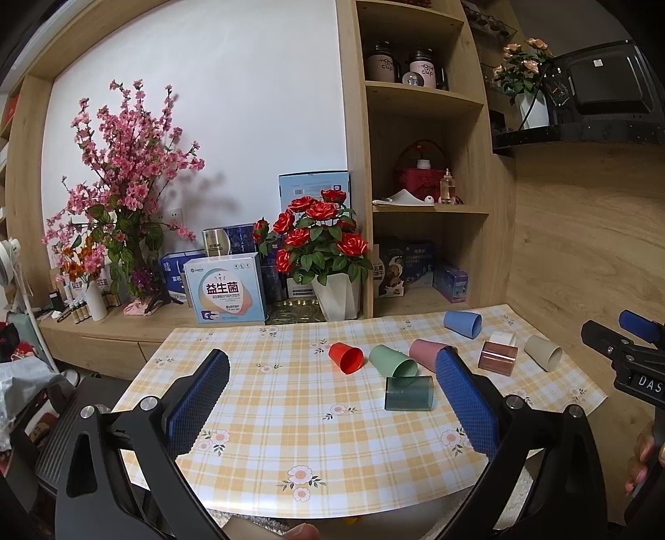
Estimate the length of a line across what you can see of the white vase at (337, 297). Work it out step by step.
True span ≈ 13.1 cm
Opposite edges: (318, 300), (359, 294)
Span in the image = √((359 - 318)² + (300 - 294)²) = 41 px
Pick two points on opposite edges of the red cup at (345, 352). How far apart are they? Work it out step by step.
True span ≈ 8.5 cm
Opposite edges: (335, 342), (359, 368)
Span in the image = √((359 - 335)² + (368 - 342)²) = 35 px
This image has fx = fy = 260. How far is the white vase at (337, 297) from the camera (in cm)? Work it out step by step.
Distance = focal length × true span / span in the image = 260 × 13.1 / 41 = 83.1 cm
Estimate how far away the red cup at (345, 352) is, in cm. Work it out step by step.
Distance = focal length × true span / span in the image = 260 × 8.5 / 35 = 63.1 cm
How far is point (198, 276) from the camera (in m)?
0.816
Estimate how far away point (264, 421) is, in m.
0.430
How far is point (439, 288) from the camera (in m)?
1.030
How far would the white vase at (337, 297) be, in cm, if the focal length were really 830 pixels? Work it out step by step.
Distance = focal length × true span / span in the image = 830 × 13.1 / 41 = 265.2 cm
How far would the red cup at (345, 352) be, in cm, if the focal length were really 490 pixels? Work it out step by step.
Distance = focal length × true span / span in the image = 490 × 8.5 / 35 = 119.0 cm
